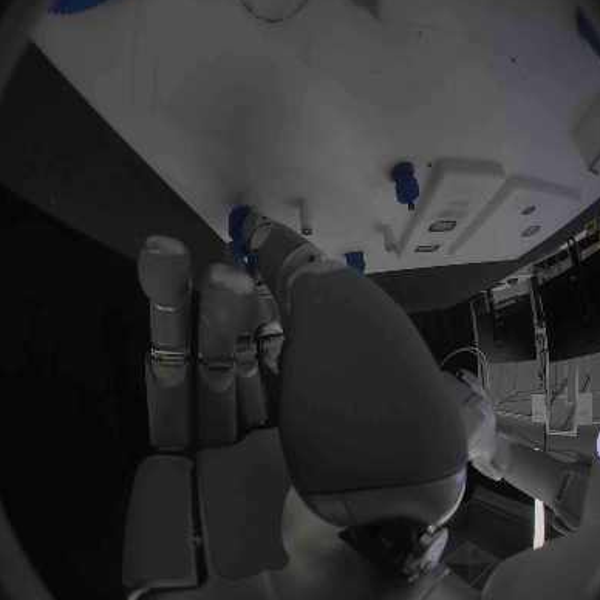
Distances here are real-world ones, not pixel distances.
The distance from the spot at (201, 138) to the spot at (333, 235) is 12 cm.
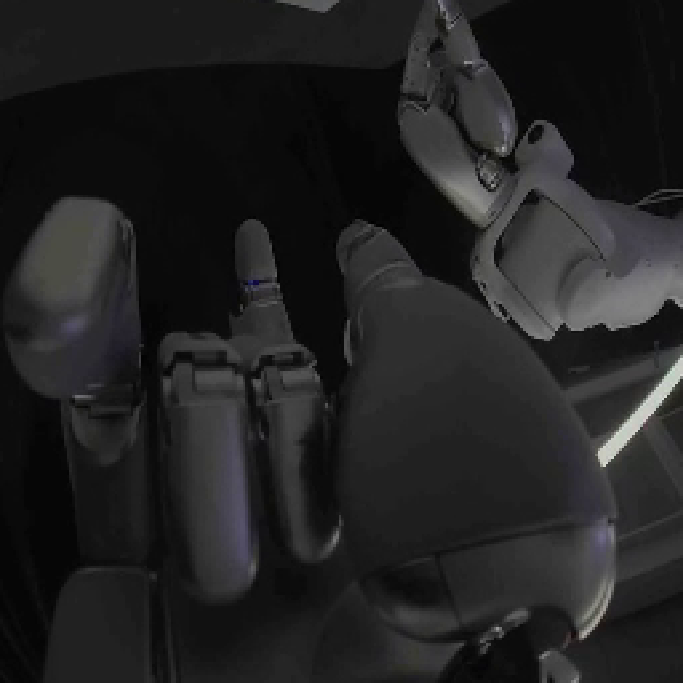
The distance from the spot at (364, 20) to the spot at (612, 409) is 282 cm.
